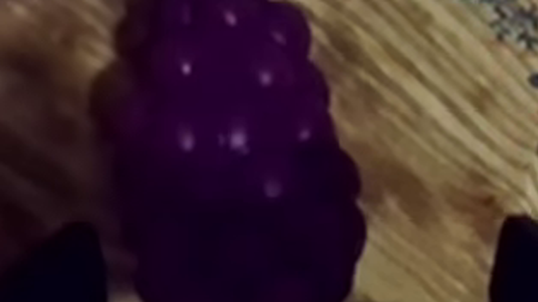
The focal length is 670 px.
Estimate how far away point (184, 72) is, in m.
0.159
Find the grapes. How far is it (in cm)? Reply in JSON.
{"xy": [232, 150], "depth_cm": 16.0}
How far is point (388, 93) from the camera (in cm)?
21.8
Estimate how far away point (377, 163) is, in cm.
22.2
